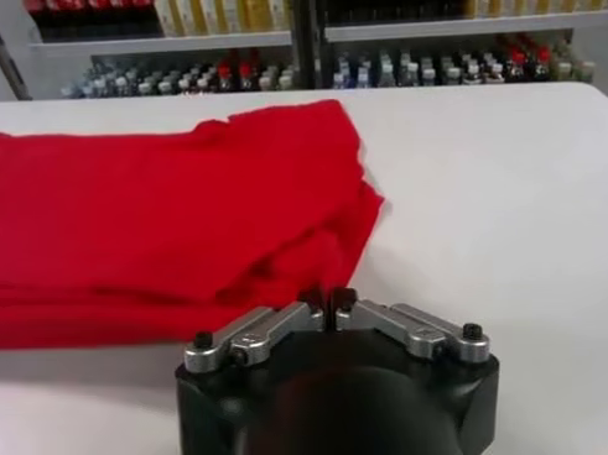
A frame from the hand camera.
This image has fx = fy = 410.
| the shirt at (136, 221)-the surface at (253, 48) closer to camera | The shirt at (136, 221) |
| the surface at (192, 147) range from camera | 459 mm |
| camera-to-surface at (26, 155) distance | 471 mm |
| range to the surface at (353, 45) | 1462 mm |
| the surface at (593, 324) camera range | 237 mm |
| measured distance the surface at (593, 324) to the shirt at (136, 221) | 350 mm |
